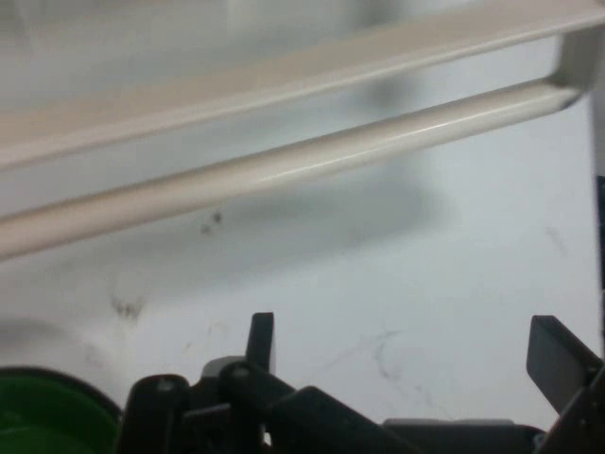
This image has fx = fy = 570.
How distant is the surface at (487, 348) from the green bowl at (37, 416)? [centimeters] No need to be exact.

Roughly 28cm

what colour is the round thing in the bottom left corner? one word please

green

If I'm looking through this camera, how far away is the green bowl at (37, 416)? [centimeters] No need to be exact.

Roughly 32cm

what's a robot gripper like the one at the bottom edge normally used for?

it's used for grabbing and holding objects.

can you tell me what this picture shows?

it shows a black gripper over a smudged white surface, with a pale horizontal bar across the top and part of a round object in the bottom left corner.

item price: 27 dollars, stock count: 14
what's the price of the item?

the item's price is 27 dollars.

